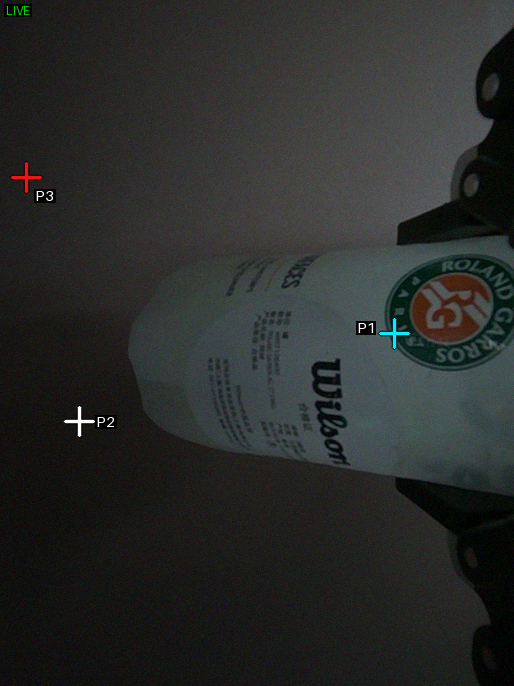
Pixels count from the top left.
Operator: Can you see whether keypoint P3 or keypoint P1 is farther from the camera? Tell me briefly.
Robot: Of keypoint P3 and keypoint P1, the one sitting further away is keypoint P3.
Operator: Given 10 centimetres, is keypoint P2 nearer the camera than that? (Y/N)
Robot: N
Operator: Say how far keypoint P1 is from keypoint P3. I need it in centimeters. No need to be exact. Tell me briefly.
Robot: The segment joining keypoint P1 and keypoint P3 has a length of 20 centimetres.
